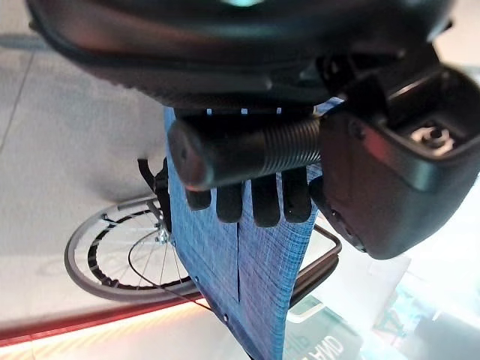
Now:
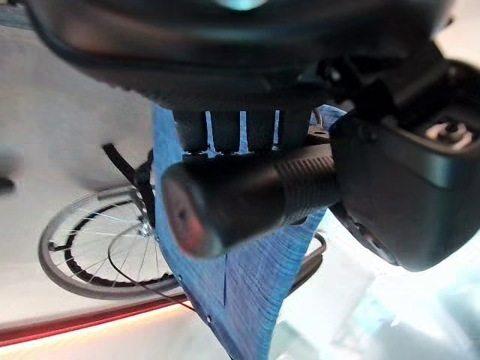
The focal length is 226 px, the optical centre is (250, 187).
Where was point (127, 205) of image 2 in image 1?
[145, 214]
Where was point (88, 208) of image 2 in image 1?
[108, 218]
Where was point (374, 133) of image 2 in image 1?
on the gripper
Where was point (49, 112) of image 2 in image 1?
[78, 134]
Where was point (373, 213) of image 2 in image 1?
on the gripper
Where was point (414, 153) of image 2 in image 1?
on the gripper
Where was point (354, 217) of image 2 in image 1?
on the gripper
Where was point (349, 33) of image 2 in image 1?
on the gripper
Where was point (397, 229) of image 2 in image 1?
on the gripper
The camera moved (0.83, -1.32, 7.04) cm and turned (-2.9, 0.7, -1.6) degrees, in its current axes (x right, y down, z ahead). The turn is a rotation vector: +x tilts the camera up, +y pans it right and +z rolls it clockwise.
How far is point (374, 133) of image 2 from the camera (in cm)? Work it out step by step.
Same point in image 1: it moves with the camera, so can't triangulate
Depth by eye ~ 6.9 cm
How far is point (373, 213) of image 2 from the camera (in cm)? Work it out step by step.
Same point in image 1: it moves with the camera, so can't triangulate
Depth by eye ~ 8.5 cm
